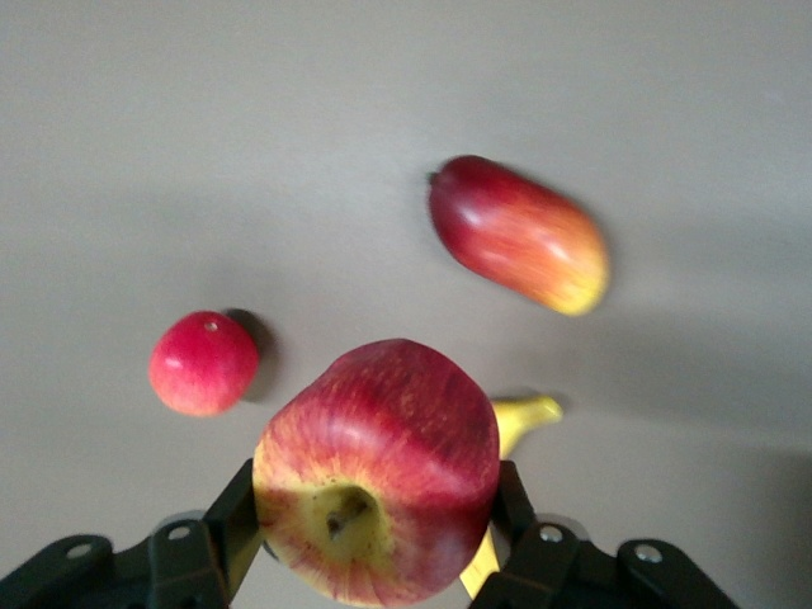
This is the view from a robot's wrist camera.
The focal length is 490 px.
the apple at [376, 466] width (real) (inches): 2.8
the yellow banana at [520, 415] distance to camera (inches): 12.8
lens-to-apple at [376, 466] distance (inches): 4.5
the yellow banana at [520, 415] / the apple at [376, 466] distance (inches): 9.0
